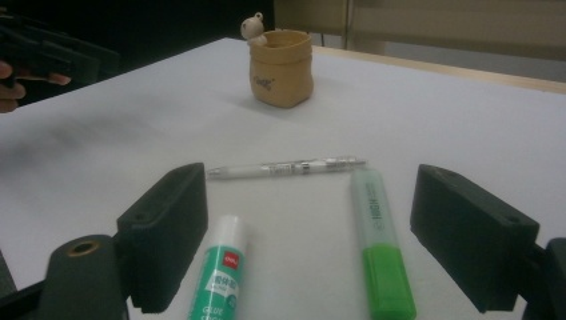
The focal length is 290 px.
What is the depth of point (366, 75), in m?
0.437
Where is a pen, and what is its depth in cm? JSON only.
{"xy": [341, 163], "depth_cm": 27.2}
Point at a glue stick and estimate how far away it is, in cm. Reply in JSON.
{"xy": [215, 300], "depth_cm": 15.2}
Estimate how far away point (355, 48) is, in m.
1.767
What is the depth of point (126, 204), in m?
0.253
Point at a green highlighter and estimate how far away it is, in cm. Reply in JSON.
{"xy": [390, 296], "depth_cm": 15.6}
